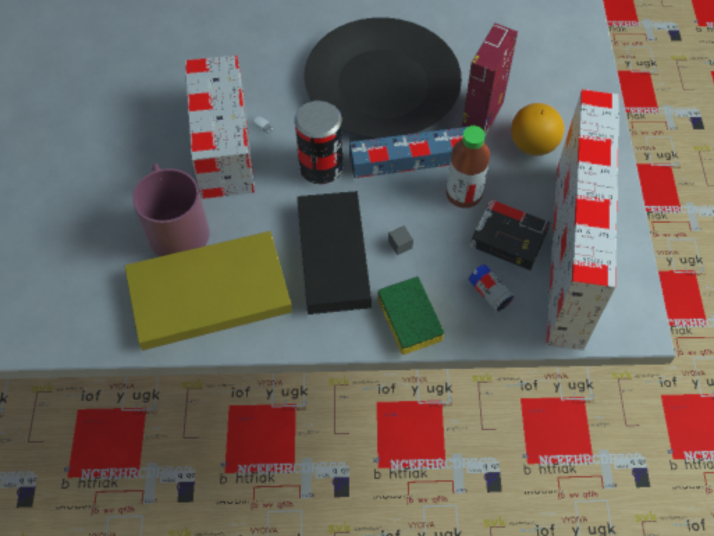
Of the mug at (x=169, y=203) and the box at (x=585, y=222), the lower depth value goes to the box.
Of the point at (x=315, y=203) and the point at (x=599, y=34), the lower depth value goes to the point at (x=315, y=203).
The z-distance from the camera to the point at (x=316, y=237) is 1.29 m.
From the viewpoint of this photo, the point at (x=203, y=294) is 1.26 m away.
